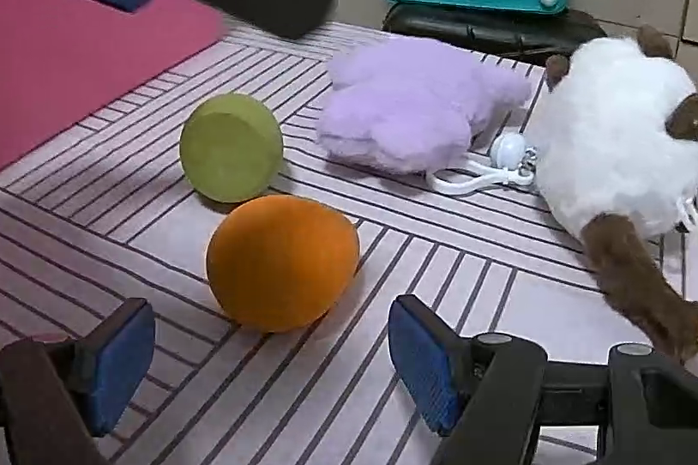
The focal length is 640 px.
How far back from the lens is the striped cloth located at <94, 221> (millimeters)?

241 mm

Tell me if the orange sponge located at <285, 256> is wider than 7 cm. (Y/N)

N

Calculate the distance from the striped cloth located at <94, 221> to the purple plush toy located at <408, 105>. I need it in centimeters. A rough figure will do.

13 cm

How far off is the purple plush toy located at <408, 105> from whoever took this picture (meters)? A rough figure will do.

0.26 m

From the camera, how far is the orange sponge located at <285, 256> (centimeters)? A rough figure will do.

17 cm

